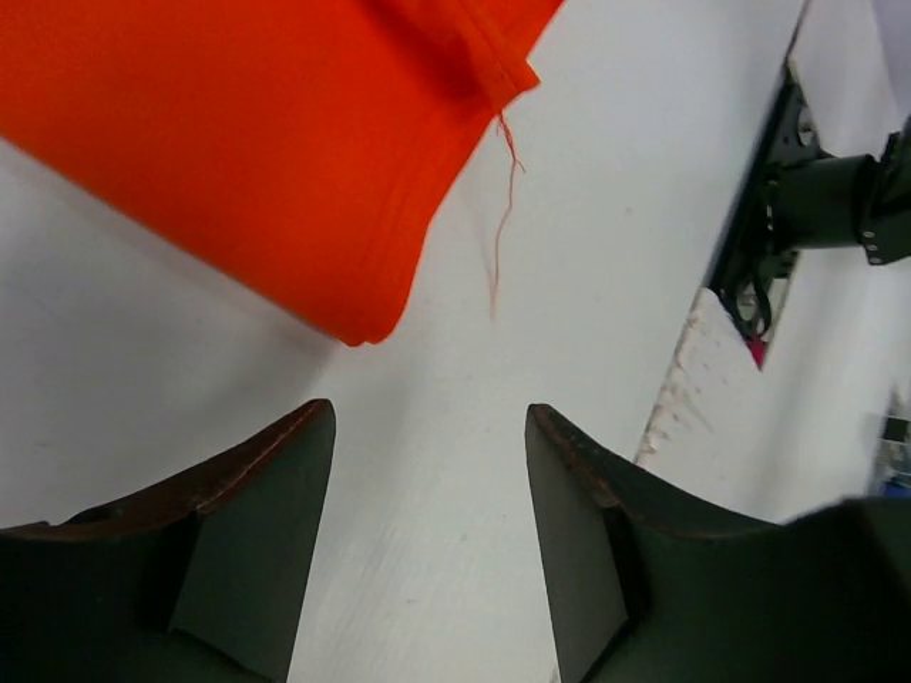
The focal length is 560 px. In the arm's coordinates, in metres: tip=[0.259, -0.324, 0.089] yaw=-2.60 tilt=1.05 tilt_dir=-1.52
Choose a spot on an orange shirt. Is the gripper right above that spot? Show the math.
Orange shirt: at (289, 138)
Spot straight below the gripper: (320, 395)
Offset right in the picture ~ -0.019 m
Offset up in the picture ~ 0.084 m
Picture right, in the arm's axes = (cos(yaw), sin(yaw)) = (cos(-2.60), sin(-2.60)) = (-0.857, -0.516)
Picture up, in the arm's axes = (-sin(yaw), cos(yaw)) = (0.516, -0.857)
Move = offset right * picture right + offset up * picture up = -0.019 * (-0.857, -0.516) + 0.084 * (0.516, -0.857) = (0.060, -0.062) m
Target = tip + move = (0.259, -0.324) + (0.060, -0.062) = (0.319, -0.386) m
Length of the move = sqrt(0.060**2 + (-0.062)**2) = 0.086 m
Lined up (within 0.02 m)? 0.086 >= 0.02, so no
